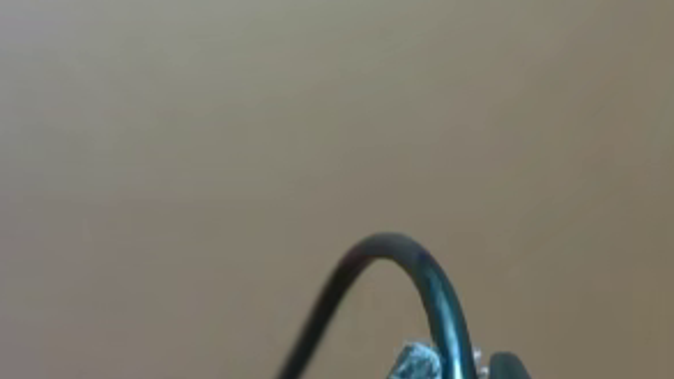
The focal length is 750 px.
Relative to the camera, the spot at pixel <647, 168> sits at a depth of 35.9 centimeters.
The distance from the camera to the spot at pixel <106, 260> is 34.9 centimeters.
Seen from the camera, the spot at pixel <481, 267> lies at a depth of 35.9 centimeters.
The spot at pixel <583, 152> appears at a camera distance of 35.6 centimeters.
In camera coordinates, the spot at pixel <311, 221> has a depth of 35.2 centimeters.
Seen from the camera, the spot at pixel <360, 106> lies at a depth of 34.6 centimeters.
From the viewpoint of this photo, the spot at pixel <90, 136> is 34.1 centimeters away.
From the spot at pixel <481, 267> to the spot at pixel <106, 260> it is 16.7 centimeters.
